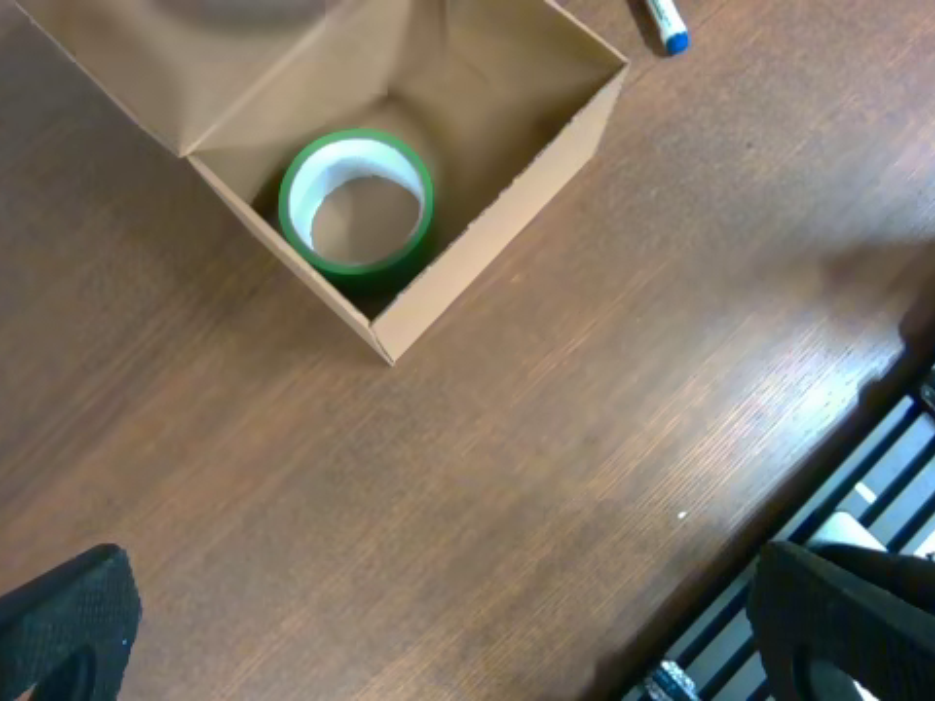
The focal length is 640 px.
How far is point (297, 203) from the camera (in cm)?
38.3
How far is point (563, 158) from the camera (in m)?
0.355
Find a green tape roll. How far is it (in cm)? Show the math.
Position in the image: (353, 154)
Opposite edges: (356, 129), (356, 291)
Size in pixels = 291 - 129 = 162 px
True size ~ 9.4 cm
Depth = focal length * true size / size in pixels = 640 * 9.4 / 162 = 37.1 cm
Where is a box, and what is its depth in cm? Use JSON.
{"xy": [482, 76], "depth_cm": 42.8}
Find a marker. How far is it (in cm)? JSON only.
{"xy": [673, 28], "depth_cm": 41.7}
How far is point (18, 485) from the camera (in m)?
0.387
